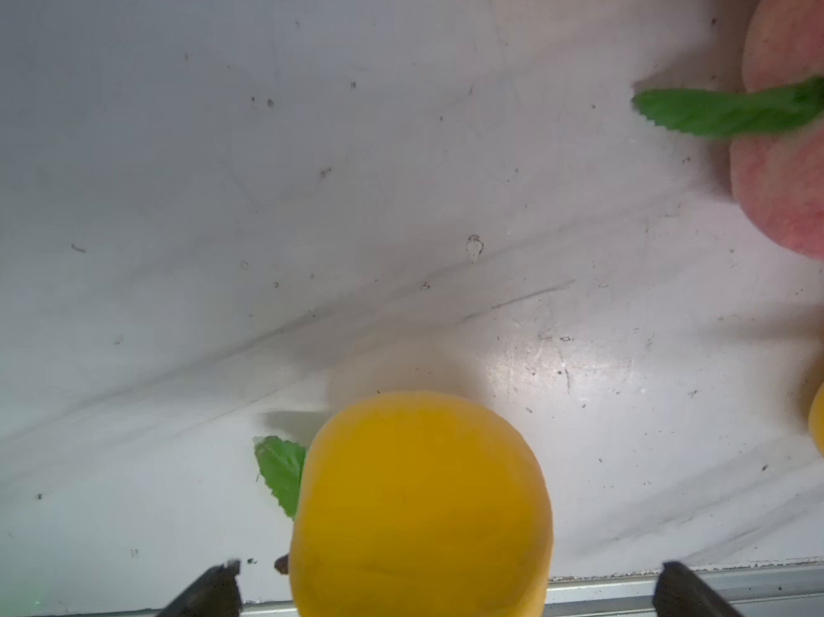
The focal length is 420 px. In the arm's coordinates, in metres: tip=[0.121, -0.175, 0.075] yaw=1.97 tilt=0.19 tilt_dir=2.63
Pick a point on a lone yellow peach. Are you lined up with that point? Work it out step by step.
Lone yellow peach: pixel (419, 537)
Going straight down, the gripper lands at: (436, 581)
Offset right in the picture ≈ -0.003 m
Offset up in the picture ≈ 0.010 m
Picture right, in the arm's axes = (cos(yaw), sin(yaw)) = (cos(1.97), sin(1.97)) = (-0.389, 0.921)
Picture up, in the arm's axes = (-sin(yaw), cos(yaw)) = (-0.921, -0.389)
Move = offset right · picture right + offset up · picture up = -0.003 · (-0.389, 0.921) + 0.010 · (-0.921, -0.389) = (-0.008, -0.007) m
New position = tip + move = (0.121, -0.175) + (-0.008, -0.007) = (0.113, -0.182) m
Length of the move = √((-0.008)² + (-0.007)²) = 0.011 m
Lined up (within 0.02 m)? 0.011 < 0.02, so yes
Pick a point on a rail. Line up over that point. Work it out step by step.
Rail: pixel (792, 590)
Going straight down, the gripper lands at: (436, 581)
Offset right in the picture ≈ 0.189 m
Offset up in the picture ≈ -0.105 m
Picture right, in the arm's axes = (cos(yaw), sin(yaw)) = (cos(1.97), sin(1.97)) = (-0.389, 0.921)
Picture up, in the arm's axes = (-sin(yaw), cos(yaw)) = (-0.921, -0.389)
Move = offset right · picture right + offset up · picture up = 0.189 · (-0.389, 0.921) + (-0.105) · (-0.921, -0.389) = (0.023, 0.215) m
New position = tip + move = (0.121, -0.175) + (0.023, 0.215) = (0.144, 0.040) m
Length of the move = √(0.023² + 0.215²) = 0.216 m
Lined up before the move (within 0.02 m)? 0.216 ≥ 0.02, so no
